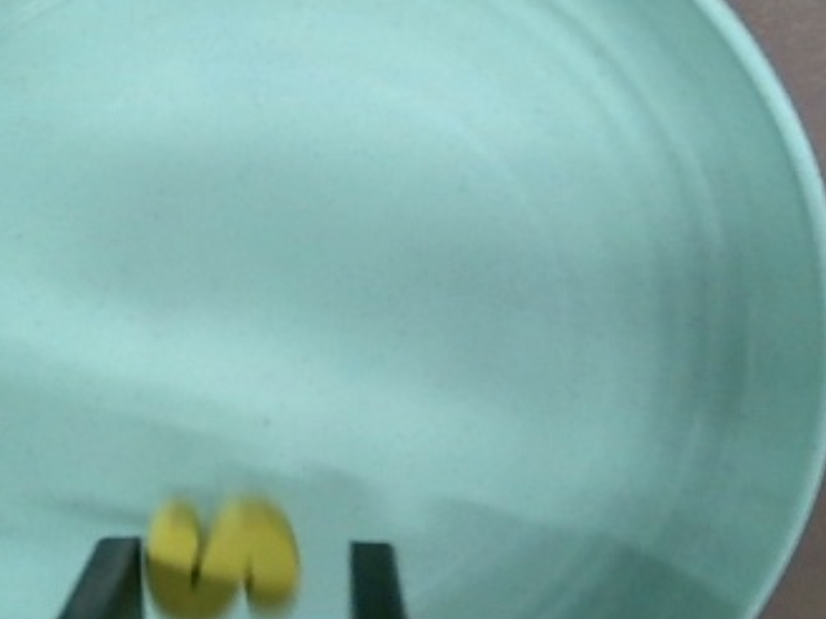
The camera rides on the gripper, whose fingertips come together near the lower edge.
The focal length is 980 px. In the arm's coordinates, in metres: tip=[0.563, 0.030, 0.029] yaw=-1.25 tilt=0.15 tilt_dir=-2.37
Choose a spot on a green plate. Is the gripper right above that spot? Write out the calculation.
Green plate: at (283, 147)
Spot straight below the gripper: (249, 599)
Error right in the picture ≈ 0.009 m
Error up in the picture ≈ 0.072 m
Picture right, in the arm's axes = (cos(yaw), sin(yaw)) = (cos(-1.25), sin(-1.25)) = (0.315, -0.949)
Picture up, in the arm's axes = (-sin(yaw), cos(yaw)) = (0.949, 0.315)
Move = error right × picture right + error up × picture up = 0.009 × (0.315, -0.949) + 0.072 × (0.949, 0.315) = (0.071, 0.014) m
Target = tip + move = (0.563, 0.030) + (0.071, 0.014) = (0.634, 0.044) m
Length of the move = √(0.071² + 0.014²) = 0.072 m
Lined up (within 0.02 m)? 0.072 ≥ 0.02, so no
